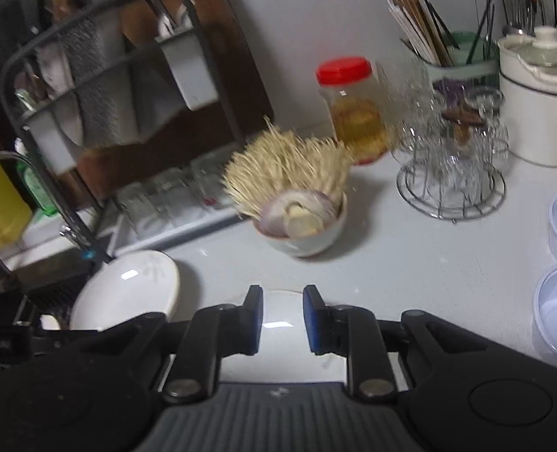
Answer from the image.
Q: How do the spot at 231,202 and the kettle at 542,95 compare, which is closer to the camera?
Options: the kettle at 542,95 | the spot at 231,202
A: the kettle at 542,95
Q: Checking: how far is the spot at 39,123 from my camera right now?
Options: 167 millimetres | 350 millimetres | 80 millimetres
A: 350 millimetres
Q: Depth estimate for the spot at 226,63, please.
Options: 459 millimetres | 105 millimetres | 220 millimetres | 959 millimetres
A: 459 millimetres
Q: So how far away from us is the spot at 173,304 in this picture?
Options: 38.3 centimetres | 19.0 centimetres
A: 38.3 centimetres
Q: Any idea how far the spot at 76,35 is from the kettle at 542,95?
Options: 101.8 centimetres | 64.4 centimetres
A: 64.4 centimetres
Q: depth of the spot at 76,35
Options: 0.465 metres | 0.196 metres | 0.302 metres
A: 0.302 metres
